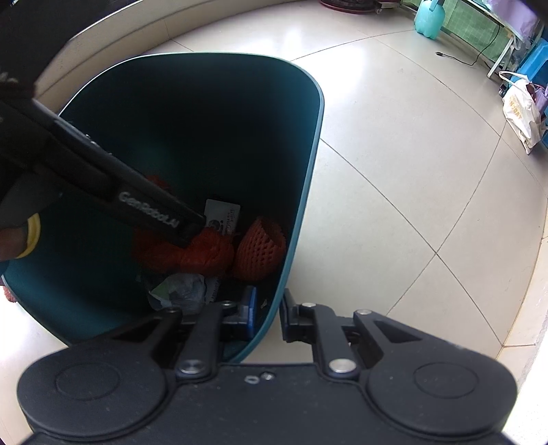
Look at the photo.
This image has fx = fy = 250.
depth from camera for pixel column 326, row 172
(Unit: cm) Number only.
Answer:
47.0
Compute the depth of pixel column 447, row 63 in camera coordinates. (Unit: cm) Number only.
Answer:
72.5
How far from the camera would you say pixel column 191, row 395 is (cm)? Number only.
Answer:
5.0
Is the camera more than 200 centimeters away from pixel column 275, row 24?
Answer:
No.
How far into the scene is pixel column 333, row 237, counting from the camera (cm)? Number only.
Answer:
42.3
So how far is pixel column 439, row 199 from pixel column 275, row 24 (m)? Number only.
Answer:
0.852
